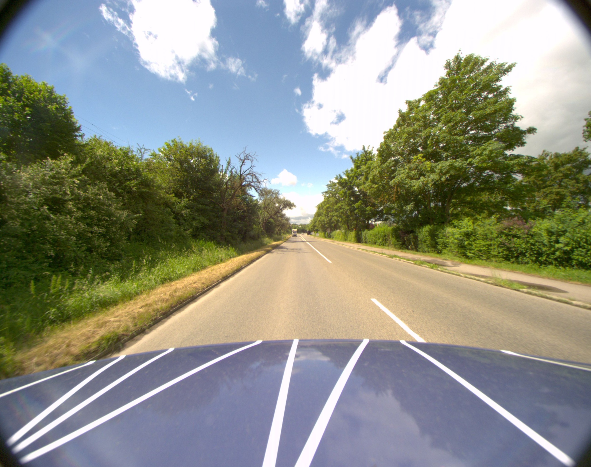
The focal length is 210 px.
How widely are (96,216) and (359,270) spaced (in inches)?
407

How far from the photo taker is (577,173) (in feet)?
75.1

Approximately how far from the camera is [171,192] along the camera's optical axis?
1400 cm

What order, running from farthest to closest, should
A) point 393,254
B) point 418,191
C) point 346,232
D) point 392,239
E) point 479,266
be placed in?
point 346,232 > point 392,239 > point 393,254 > point 418,191 > point 479,266

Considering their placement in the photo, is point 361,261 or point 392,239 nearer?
point 361,261

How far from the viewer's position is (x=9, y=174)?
18.7ft

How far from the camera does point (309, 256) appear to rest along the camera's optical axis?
48.1 feet

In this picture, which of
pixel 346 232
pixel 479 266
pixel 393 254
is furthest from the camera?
pixel 346 232

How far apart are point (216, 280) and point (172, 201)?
10110 millimetres

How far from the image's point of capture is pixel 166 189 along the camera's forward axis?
13.8m

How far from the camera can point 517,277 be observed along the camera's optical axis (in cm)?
757

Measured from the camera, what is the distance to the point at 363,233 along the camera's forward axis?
3068cm

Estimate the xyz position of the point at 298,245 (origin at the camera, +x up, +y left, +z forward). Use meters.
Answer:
(-1.30, -0.24, 27.22)

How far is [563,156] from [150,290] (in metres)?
40.3

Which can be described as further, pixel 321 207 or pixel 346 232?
pixel 321 207

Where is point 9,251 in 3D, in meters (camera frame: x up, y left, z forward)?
(-0.41, 7.50, 5.43)

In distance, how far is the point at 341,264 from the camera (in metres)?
10.7

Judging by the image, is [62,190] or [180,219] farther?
[180,219]

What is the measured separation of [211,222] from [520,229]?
19047 millimetres

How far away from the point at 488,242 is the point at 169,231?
57.7ft

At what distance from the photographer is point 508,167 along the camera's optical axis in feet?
39.0

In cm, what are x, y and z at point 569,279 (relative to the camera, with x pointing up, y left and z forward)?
(-139, -871, 662)

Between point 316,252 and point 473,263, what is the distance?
10.1m
